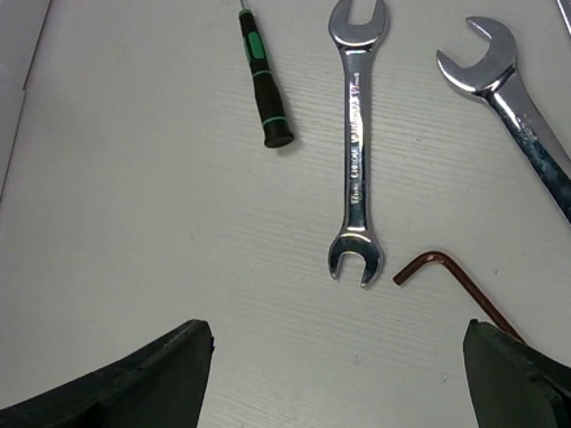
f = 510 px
> After going 8 cm forward, am I still short of the short silver wrench at (353, 160)?
yes
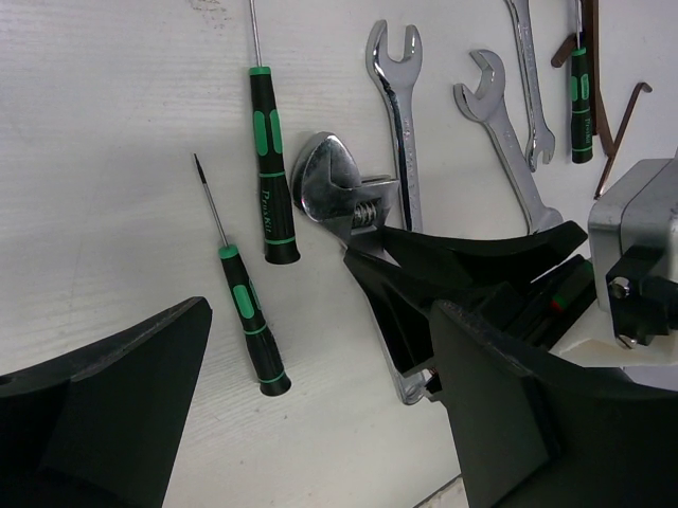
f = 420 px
> After going 5 cm forward, am I still short of the silver adjustable wrench at (332, 188)?
yes
